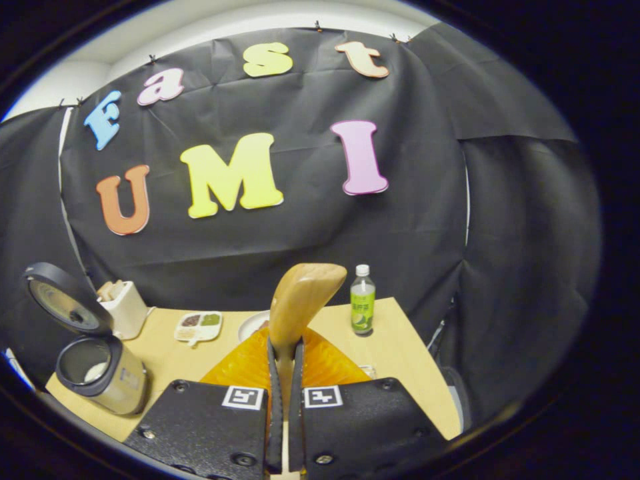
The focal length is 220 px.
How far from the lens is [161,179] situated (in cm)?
62.2

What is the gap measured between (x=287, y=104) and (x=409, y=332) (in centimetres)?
94.6

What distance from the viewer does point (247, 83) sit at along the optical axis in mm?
592

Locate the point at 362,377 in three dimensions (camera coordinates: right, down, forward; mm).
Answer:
(23, 70, 78)

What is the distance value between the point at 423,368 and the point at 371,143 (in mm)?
801

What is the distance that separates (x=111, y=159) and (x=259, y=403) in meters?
1.03

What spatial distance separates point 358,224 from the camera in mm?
766

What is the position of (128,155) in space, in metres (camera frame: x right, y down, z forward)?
(-0.742, -0.405, 0.530)

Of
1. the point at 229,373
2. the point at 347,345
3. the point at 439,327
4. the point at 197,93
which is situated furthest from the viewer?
the point at 439,327

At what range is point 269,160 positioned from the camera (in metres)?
0.69

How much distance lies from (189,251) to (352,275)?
0.64 meters

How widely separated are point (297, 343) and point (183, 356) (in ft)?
1.85

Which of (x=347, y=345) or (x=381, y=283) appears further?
(x=381, y=283)

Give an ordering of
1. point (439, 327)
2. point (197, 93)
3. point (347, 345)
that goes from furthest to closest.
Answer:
1. point (439, 327)
2. point (197, 93)
3. point (347, 345)

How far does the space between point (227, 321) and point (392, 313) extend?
526 millimetres

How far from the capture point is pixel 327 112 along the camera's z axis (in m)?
0.67

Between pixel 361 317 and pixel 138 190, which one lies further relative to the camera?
pixel 138 190

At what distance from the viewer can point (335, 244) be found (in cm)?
77.7

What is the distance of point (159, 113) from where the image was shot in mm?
533

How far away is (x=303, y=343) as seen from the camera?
110 millimetres

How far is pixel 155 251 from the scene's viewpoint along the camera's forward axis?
67.2cm

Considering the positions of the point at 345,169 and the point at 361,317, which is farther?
the point at 345,169

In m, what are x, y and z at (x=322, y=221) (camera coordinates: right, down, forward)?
(0.010, -0.075, 0.750)
